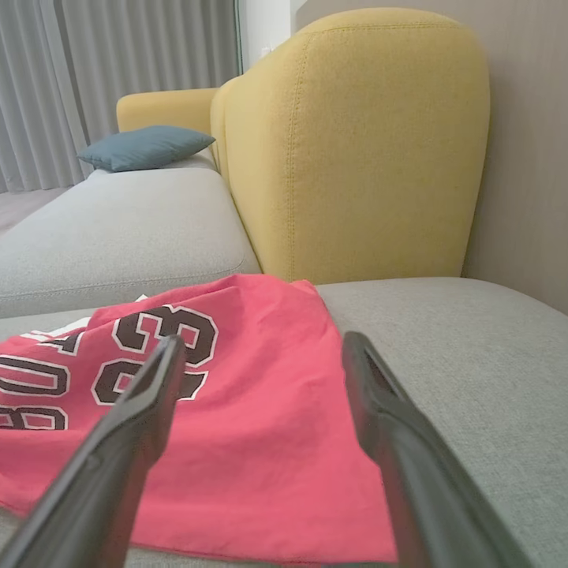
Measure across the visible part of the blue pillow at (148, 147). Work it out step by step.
True size ≈ 54.2 cm
Edge pixels: (86, 161), (207, 135)
Size in pixels = √((207 − 86)² + (161 − 135)²) = 124 px
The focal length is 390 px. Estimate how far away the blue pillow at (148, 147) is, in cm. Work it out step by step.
Depth = focal length × true size / size in pixels = 390 × 54.2 / 124 = 170.5 cm
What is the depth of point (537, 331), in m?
0.354
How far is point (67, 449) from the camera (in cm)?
21.6
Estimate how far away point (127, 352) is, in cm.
27.4
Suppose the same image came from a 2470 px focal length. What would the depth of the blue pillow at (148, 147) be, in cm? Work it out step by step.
Depth = focal length × true size / size in pixels = 2470 × 54.2 / 124 = 1079.6 cm
